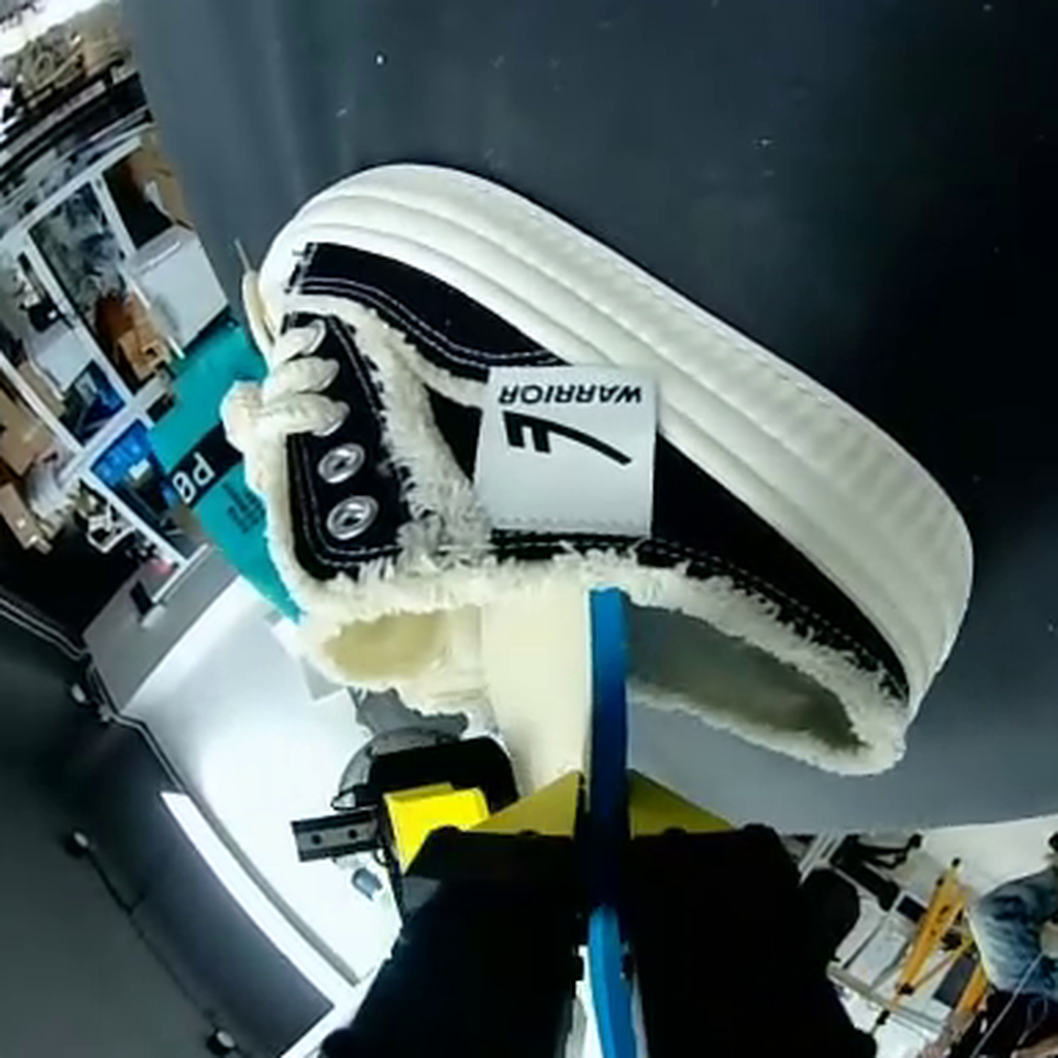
### If we keep only the pixel columns to the left of the white label at pixel column 568, row 433's center, is the shoe at pixel column 794, row 579's center kept?
No.

### Name the side of the white label at pixel column 568, row 433 where the shoe at pixel column 794, row 579 isn't, right or left.
Left.

### Suppose another picture is butted against this photo's left edge. Is the sole at pixel column 794, row 453 nearer that shared border than the opposite edge?
No.

